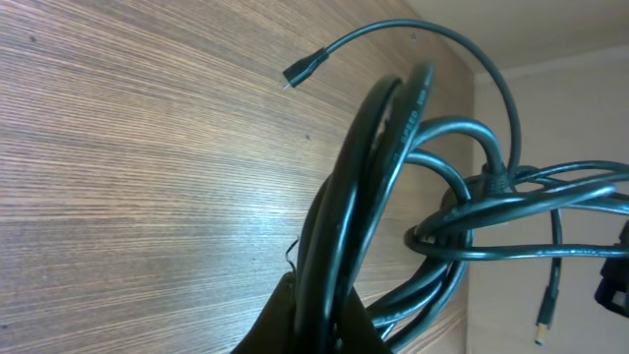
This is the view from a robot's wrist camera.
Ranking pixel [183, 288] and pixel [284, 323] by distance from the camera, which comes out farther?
pixel [183, 288]

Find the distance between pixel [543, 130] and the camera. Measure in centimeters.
73.0

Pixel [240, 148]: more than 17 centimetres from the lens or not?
yes

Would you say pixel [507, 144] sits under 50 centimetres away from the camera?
no

